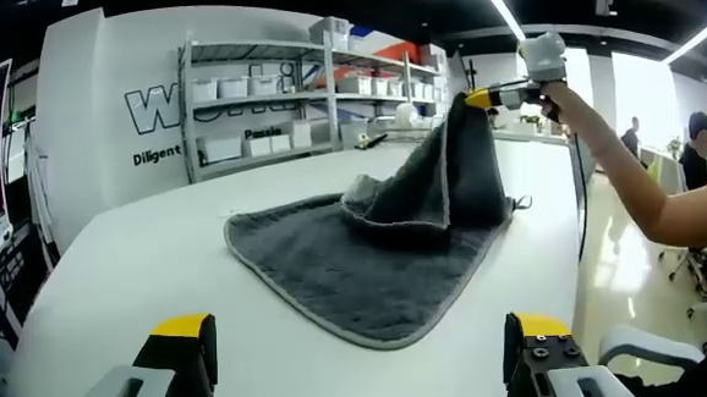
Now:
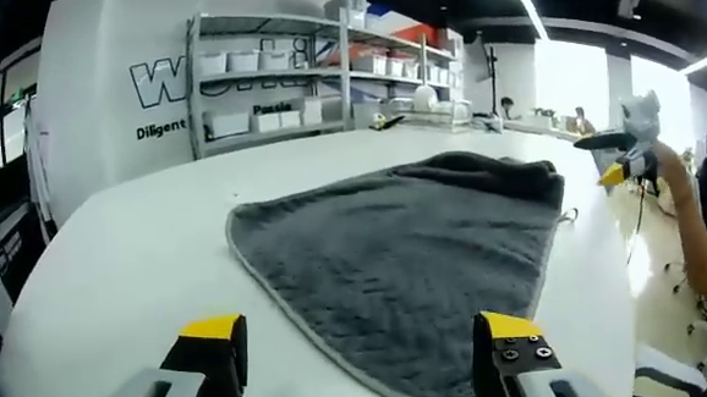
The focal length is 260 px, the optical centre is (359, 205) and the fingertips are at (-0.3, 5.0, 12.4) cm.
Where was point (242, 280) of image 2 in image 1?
[239, 270]
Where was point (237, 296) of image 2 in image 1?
[236, 281]
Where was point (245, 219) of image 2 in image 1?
[240, 226]
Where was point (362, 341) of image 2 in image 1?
[340, 309]
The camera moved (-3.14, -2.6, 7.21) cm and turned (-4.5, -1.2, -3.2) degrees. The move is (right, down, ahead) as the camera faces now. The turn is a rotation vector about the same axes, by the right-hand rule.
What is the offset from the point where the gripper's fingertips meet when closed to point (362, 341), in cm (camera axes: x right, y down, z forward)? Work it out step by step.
Match in image 1: (340, 309)
Lens distortion: too large to triangulate
Depth ≈ 15.4 cm
Right of the camera ≈ 0.2 cm
Down from the camera ≈ 8.9 cm
Offset = (right, down, depth) - fingertips = (0.2, 8.9, 15.4) - (-0.3, 5.0, 12.4) = (0.5, 3.9, 3.0) cm
Between the fingers? no
